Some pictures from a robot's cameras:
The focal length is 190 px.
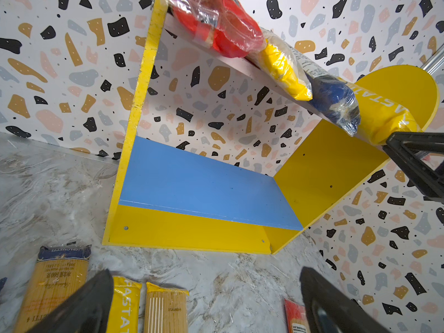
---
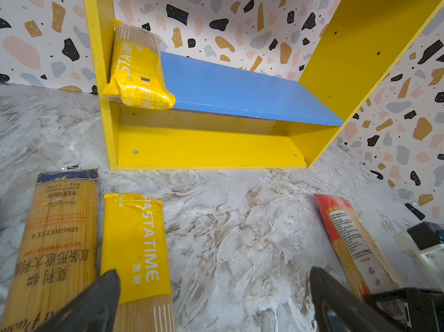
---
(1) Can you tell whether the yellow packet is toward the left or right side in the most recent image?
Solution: left
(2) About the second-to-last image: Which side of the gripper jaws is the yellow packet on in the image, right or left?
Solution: right
